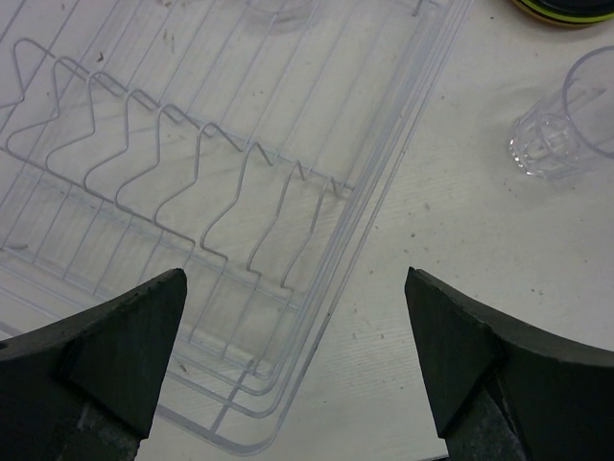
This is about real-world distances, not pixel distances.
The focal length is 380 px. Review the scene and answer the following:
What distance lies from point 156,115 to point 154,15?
0.335 ft

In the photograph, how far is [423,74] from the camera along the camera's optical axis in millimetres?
352

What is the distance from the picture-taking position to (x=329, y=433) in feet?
1.04

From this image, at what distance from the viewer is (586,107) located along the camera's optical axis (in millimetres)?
346

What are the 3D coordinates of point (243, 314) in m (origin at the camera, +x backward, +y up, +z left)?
(-0.326, -0.071, 0.061)

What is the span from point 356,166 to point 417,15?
0.16m

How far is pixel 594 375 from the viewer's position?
0.173 feet

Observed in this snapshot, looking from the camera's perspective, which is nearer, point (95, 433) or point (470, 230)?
point (95, 433)

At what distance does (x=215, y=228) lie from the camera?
0.34 m

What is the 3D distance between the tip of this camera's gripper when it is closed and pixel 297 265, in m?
0.18

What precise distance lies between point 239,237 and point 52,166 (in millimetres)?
187

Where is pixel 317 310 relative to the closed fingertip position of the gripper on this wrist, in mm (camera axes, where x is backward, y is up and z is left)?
(-180, -43, -12)

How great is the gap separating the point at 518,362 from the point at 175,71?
37.3 cm

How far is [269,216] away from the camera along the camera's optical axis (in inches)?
13.25

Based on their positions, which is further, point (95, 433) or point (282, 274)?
point (282, 274)

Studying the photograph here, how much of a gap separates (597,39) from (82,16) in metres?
0.50

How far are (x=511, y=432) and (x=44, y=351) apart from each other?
9.4 cm

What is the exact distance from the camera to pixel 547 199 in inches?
13.36

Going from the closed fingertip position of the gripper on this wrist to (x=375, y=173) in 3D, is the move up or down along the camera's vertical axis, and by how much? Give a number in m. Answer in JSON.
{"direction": "up", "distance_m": 0.079}

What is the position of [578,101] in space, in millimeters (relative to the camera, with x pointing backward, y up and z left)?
(-346, 124, -248)

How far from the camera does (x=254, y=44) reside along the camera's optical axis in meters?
0.35

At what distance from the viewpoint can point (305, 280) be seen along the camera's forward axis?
0.33 m

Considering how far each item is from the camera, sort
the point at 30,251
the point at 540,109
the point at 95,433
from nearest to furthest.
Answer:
1. the point at 95,433
2. the point at 540,109
3. the point at 30,251

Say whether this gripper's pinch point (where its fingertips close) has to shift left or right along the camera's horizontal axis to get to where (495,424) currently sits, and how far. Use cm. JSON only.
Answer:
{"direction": "right", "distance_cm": 4.8}

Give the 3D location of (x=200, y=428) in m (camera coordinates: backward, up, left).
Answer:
(-0.318, -0.167, 0.096)

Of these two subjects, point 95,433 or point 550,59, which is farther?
point 550,59

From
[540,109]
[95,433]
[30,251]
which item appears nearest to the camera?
[95,433]
